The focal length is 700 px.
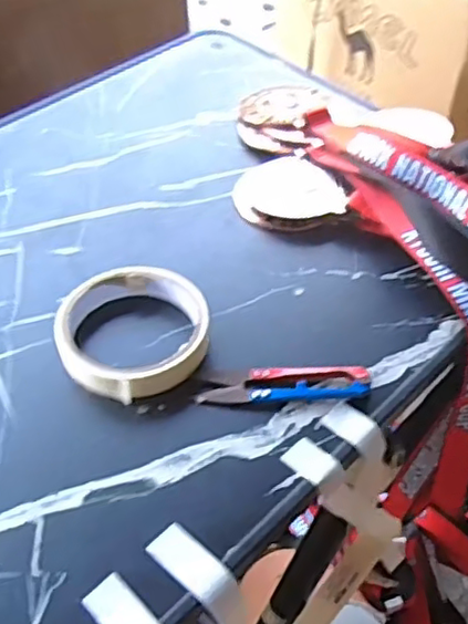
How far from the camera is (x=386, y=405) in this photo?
15.88 inches

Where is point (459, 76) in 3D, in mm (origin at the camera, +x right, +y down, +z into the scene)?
(364, -372, 1148)

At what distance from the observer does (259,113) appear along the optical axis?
0.593 metres

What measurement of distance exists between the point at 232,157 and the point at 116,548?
0.328m

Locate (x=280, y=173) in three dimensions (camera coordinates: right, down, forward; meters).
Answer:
(0.037, -0.102, 0.542)

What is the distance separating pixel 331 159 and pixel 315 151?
0.065 feet

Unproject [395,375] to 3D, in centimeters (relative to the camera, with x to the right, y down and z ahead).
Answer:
(9.8, 3.9, 41.6)

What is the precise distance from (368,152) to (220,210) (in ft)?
0.380

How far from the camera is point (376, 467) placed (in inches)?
15.98

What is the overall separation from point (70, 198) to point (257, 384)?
220mm

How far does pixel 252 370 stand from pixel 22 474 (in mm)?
140

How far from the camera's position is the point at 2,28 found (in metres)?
0.690

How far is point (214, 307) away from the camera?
0.452 m

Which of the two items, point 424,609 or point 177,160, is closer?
point 177,160

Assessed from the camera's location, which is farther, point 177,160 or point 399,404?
point 177,160

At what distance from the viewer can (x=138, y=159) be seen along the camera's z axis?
56.4 centimetres

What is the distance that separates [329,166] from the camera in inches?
21.02

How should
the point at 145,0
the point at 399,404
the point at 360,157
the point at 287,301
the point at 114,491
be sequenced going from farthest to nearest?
the point at 145,0, the point at 360,157, the point at 287,301, the point at 399,404, the point at 114,491

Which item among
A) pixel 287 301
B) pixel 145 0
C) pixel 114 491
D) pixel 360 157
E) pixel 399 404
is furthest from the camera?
pixel 145 0

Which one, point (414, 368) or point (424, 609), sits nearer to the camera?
point (414, 368)

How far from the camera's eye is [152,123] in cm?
60.5

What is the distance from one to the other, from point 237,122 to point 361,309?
0.713 ft

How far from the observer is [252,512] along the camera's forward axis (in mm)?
359
